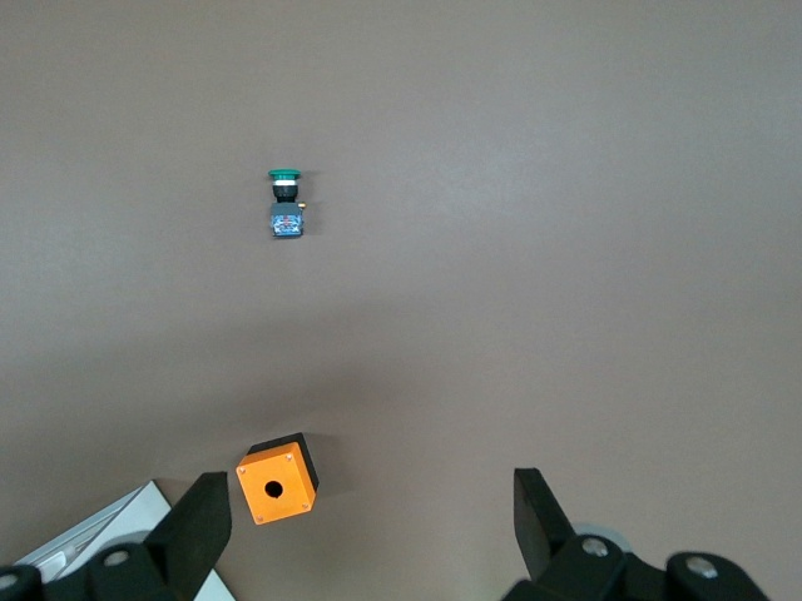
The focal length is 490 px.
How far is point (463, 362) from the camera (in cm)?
62.8
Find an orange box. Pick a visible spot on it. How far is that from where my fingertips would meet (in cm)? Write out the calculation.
Where the fingertips would meet: at (372, 478), depth ≈ 16.4 cm
Orange box: at (277, 475), depth ≈ 58.0 cm
Forward = object depth − fingertip depth = 58.0 − 16.4 = 41.6 cm
Right of the fingertips ≈ -14.1 cm
Down from the fingertips ≈ 14.8 cm
Total distance = √(forward² + right² + down²) = √(41.6² + (-14.1)² + 14.8²) = 46.4 cm
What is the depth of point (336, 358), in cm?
62.5
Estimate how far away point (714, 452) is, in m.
0.649
